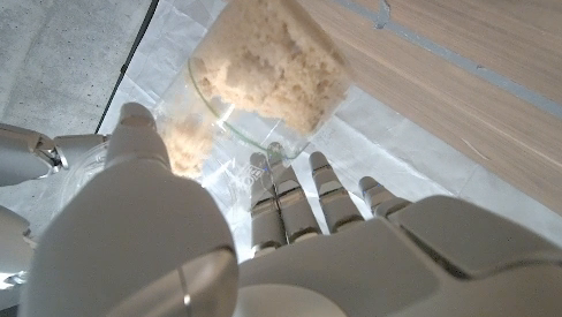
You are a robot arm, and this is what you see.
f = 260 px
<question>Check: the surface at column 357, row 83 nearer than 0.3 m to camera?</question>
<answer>No</answer>
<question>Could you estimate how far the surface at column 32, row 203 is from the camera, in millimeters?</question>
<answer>917 mm</answer>
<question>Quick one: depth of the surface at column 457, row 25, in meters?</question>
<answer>0.239 m</answer>
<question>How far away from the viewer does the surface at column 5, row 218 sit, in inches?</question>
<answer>5.9 in</answer>
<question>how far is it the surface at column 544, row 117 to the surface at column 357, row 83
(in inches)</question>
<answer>12.4 in</answer>
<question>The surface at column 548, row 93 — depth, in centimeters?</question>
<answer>23.7 cm</answer>
